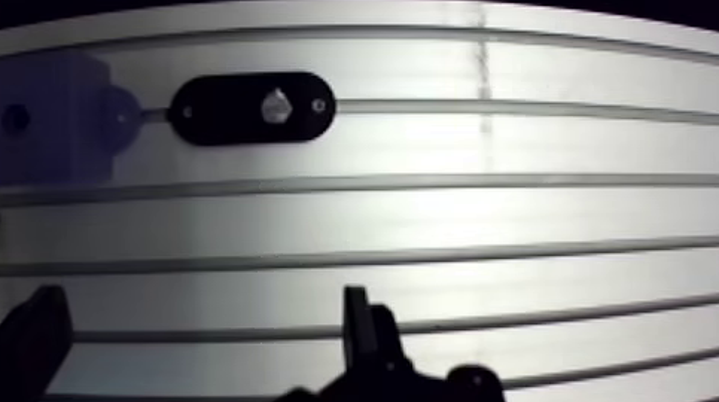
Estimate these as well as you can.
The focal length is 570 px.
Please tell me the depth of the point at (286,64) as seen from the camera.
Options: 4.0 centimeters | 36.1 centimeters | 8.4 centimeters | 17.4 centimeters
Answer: 36.1 centimeters
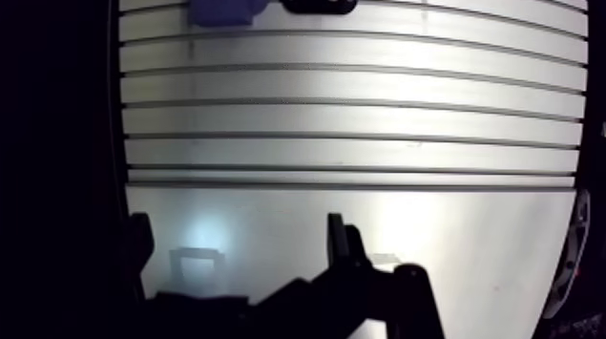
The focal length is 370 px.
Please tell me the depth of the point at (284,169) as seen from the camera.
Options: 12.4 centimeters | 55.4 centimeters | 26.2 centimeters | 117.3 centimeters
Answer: 55.4 centimeters
